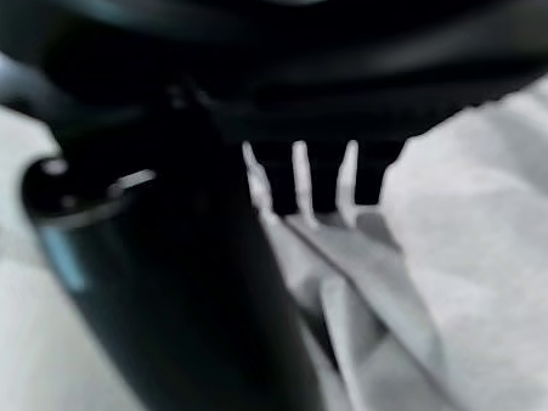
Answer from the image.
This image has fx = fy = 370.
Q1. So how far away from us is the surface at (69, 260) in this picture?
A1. ~2.8 inches

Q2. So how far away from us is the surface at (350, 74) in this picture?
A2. ~2.3 inches

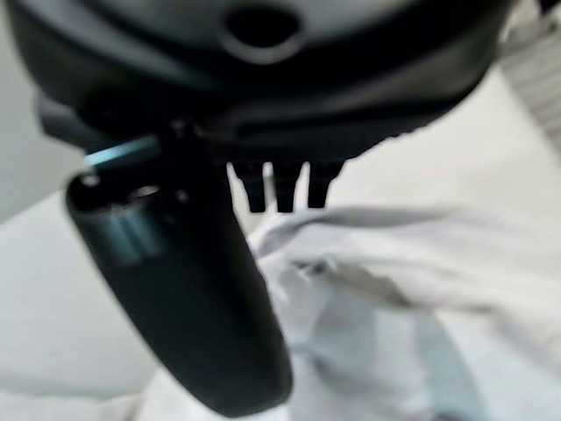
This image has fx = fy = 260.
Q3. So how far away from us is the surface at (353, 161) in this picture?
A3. ~16.3 inches

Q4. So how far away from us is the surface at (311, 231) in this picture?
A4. ~13.4 inches

